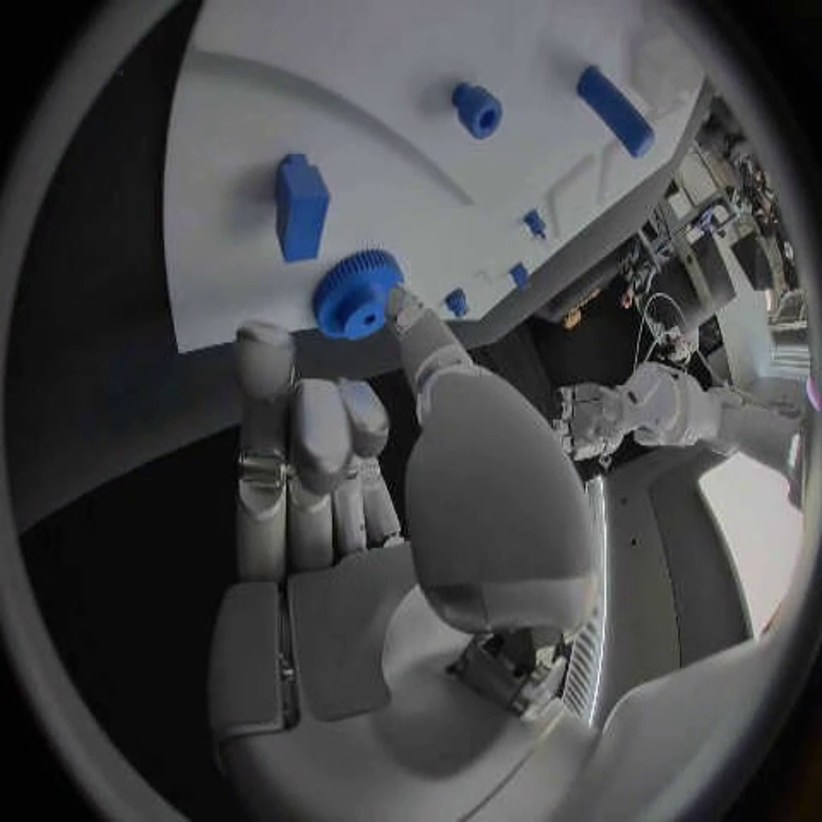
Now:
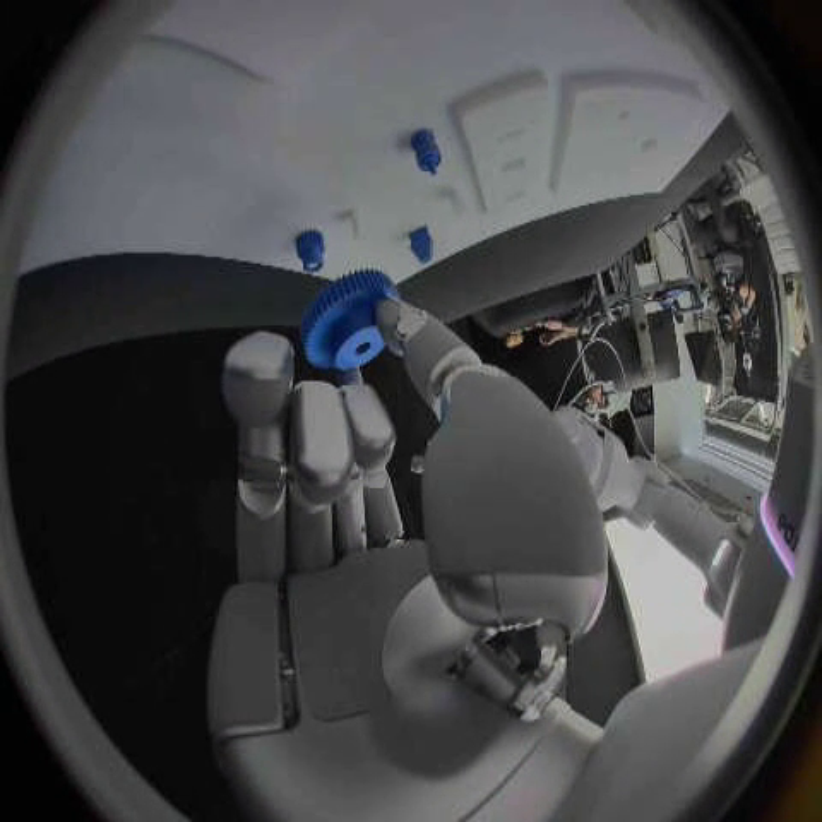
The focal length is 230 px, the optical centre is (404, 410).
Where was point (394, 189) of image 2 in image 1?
[509, 244]
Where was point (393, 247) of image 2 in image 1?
[498, 280]
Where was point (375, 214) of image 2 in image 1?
[494, 263]
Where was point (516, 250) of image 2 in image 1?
[574, 248]
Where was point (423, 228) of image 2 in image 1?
[520, 261]
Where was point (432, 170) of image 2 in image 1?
[542, 232]
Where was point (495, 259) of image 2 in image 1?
[559, 260]
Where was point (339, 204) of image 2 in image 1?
[477, 263]
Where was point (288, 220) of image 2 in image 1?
[447, 281]
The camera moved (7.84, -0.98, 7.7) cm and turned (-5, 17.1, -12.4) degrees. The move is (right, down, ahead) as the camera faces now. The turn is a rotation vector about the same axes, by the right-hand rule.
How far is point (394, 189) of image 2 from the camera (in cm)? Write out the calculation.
In image 1: (509, 244)
Lens distortion: too large to triangulate
Depth ≈ 12.8 cm
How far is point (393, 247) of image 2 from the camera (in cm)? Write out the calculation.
In image 1: (498, 280)
Lens distortion: too large to triangulate
Depth ≈ 20.2 cm
